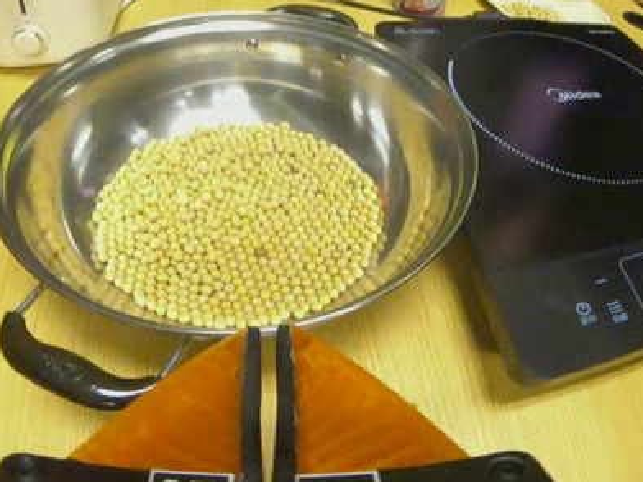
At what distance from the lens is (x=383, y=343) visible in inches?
10.19

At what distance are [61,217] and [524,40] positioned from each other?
37.8 centimetres

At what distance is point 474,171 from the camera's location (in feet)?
0.78

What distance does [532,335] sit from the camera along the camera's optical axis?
0.22 metres

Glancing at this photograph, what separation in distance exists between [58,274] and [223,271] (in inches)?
3.43

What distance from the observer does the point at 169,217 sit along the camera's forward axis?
0.29 m

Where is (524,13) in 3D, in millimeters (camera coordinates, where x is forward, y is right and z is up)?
(470, 219, 255)

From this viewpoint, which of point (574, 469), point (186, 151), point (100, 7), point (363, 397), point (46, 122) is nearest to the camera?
point (363, 397)

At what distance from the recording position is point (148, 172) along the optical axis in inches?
12.24

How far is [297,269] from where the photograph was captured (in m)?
0.28

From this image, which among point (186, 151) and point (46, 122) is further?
point (186, 151)

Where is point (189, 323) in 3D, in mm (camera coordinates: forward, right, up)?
(254, -64, -49)

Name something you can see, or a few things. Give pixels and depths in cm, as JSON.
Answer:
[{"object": "single induction cooktop", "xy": [607, 187], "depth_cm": 27.9}]

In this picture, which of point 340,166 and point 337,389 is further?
point 340,166

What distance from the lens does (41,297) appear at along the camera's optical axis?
262mm

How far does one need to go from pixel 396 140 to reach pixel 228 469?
259 mm

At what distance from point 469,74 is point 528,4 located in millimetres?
239

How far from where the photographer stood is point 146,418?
4.25 inches
